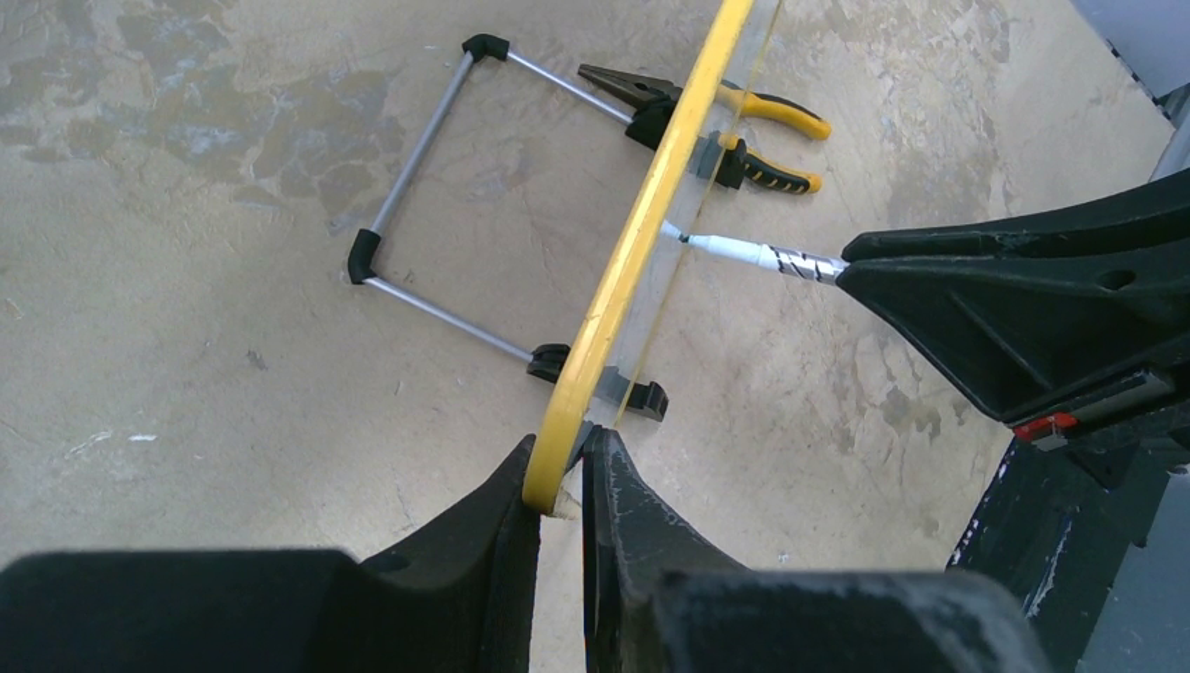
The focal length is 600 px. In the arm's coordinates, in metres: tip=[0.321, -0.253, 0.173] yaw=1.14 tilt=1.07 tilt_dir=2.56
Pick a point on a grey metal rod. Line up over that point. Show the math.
Grey metal rod: pixel (373, 281)
Spot straight below the gripper: (500, 455)
Offset right in the image ~ -0.064 m
Offset up in the image ~ 0.080 m
Image right, in the arm's axes = (cos(yaw), sin(yaw)) = (cos(1.14), sin(1.14)) = (0.418, 0.909)
Image up, in the arm's axes = (-sin(yaw), cos(yaw)) = (-0.909, 0.418)
Move = offset right * image right + offset up * image up = -0.064 * (0.418, 0.909) + 0.080 * (-0.909, 0.418) = (-0.099, -0.025) m
Goal = tip + move = (0.321, -0.253) + (-0.099, -0.025) = (0.222, -0.278) m
Length of the move = sqrt((-0.099)**2 + (-0.025)**2) = 0.102 m
Lined up to begin with (within 0.02 m)? 0.102 >= 0.02, so no
